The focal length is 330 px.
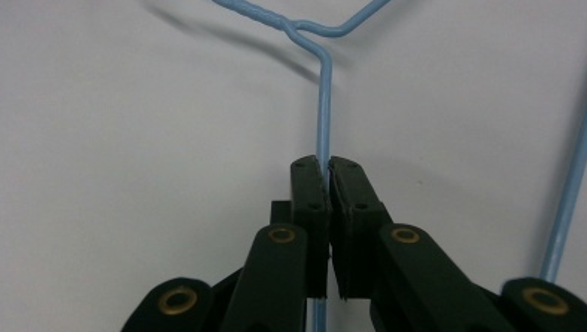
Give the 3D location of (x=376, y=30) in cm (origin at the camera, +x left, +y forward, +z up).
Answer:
(-3.6, 13.9, 5.9)

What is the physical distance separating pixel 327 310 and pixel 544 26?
14.4 cm

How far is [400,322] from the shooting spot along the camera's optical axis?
6.3 cm

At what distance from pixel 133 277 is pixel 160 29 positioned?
0.109 metres

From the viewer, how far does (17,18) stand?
158 millimetres

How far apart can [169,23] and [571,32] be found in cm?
17.4

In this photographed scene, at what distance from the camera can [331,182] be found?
0.091 m

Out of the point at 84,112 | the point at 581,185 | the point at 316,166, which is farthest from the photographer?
the point at 84,112

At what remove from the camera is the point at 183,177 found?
12.9cm

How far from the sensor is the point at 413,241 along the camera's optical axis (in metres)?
0.068

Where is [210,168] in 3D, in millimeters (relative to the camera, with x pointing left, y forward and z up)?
(33, 129, -1)

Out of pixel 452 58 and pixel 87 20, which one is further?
pixel 87 20

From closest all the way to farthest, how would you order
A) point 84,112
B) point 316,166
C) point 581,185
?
1. point 316,166
2. point 581,185
3. point 84,112

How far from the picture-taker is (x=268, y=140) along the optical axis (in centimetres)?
13.0

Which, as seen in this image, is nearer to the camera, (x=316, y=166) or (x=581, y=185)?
(x=316, y=166)

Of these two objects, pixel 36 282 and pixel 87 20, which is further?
pixel 87 20

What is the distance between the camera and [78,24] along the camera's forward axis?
15.4cm

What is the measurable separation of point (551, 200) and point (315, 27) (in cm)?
11.4

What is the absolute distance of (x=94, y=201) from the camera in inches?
5.10

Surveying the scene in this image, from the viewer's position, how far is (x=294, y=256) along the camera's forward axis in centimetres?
6.2

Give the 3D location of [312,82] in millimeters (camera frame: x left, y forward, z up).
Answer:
(-8, 135, 35)

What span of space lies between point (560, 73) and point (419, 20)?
6.0cm
